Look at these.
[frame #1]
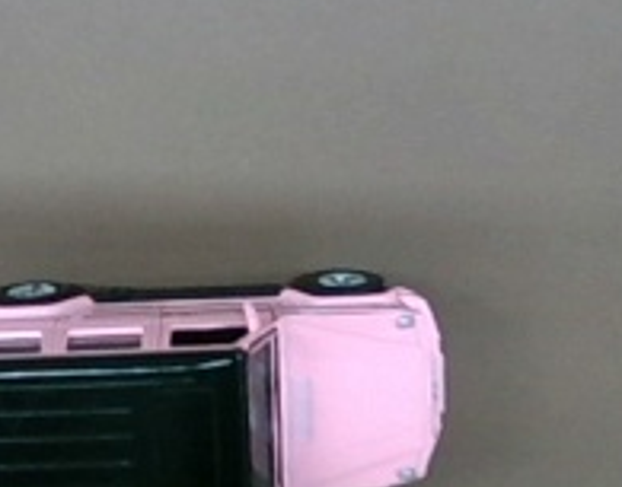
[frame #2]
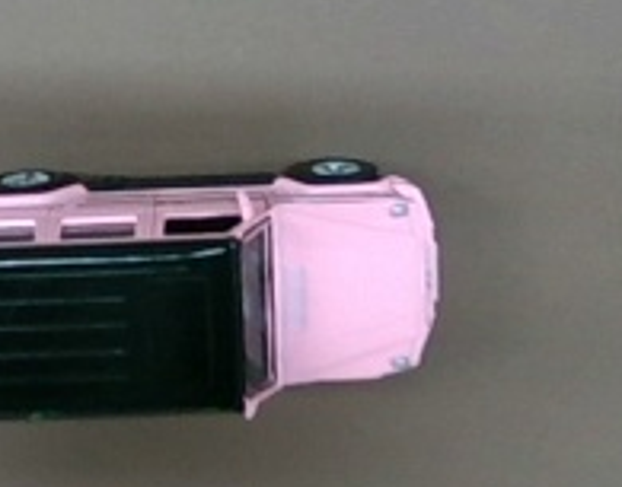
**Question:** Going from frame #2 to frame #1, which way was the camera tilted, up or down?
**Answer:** up

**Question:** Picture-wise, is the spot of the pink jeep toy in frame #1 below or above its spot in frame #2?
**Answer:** below

